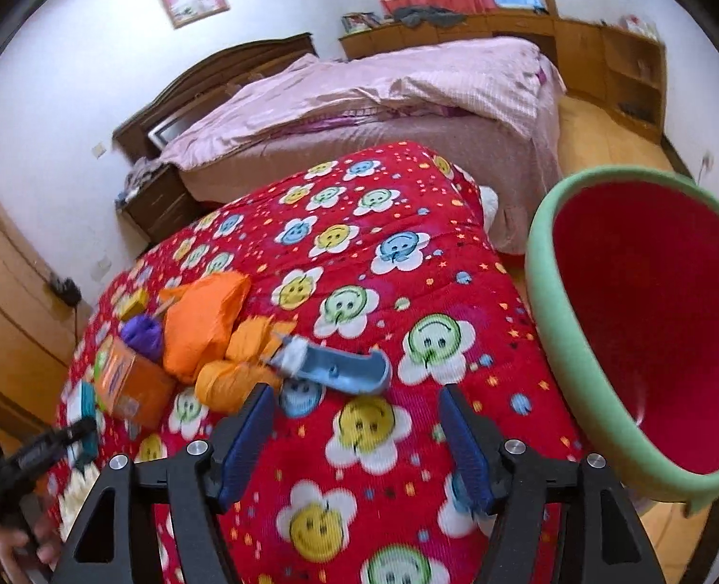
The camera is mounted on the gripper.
Tell me the distance from the viewpoint to the spot at pixel (418, 171). (Unit: m) Reply in plain English. The estimated depth of the spot at pixel (418, 171) from the camera is 0.25 m.
Is the spot at pixel (341, 269) in front of the spot at pixel (508, 84), as seen from the camera? (Y/N) Y
Estimate the camera's range to the spot at pixel (489, 201). (Unit: m) Reply in plain English. The camera is separated from the spot at pixel (489, 201) by 0.38 m.
From this vantage point, how far off is the spot at pixel (314, 116) in m? Reply in plain English. The depth of the spot at pixel (314, 116) is 0.83 m.
Looking at this photo, what's the depth of the spot at pixel (123, 397) in m? Reply in plain English. The depth of the spot at pixel (123, 397) is 0.13 m.
Tell me the distance from the viewpoint to the spot at pixel (568, 406). (Unit: m) Reply in plain English. In camera coordinates, the spot at pixel (568, 406) has a depth of 0.10 m.
how far is the spot at pixel (568, 406) from the spot at pixel (508, 84) in real life
(Unit: m) Reply in plain English. From the spot at pixel (508, 84) to the spot at pixel (568, 406) it is 0.69 m.
